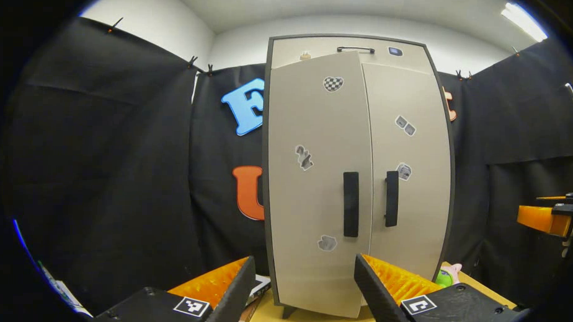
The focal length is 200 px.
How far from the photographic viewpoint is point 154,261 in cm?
69.0

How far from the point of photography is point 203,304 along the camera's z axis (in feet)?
0.211

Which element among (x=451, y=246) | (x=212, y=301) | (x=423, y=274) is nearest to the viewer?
(x=212, y=301)

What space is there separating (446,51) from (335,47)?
1446mm

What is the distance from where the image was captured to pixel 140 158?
761 mm

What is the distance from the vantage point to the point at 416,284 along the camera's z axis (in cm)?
7.7

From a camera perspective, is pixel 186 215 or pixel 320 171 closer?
pixel 320 171

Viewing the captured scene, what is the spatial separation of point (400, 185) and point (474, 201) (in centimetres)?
88.8

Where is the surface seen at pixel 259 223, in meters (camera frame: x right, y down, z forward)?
(-0.150, 0.373, 1.002)

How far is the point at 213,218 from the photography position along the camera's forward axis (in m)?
1.031

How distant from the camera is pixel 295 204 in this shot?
449mm

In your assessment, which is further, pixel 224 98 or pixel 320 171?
pixel 224 98

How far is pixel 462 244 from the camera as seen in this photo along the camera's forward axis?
2.365ft

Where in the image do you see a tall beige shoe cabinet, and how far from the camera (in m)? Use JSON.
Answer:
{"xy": [410, 133], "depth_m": 0.423}

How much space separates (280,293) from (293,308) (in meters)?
0.224

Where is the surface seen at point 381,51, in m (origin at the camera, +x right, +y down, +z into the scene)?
(0.285, -0.406, 0.489)

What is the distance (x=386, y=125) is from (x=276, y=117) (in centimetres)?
27.4

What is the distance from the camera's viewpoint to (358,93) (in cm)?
40.5
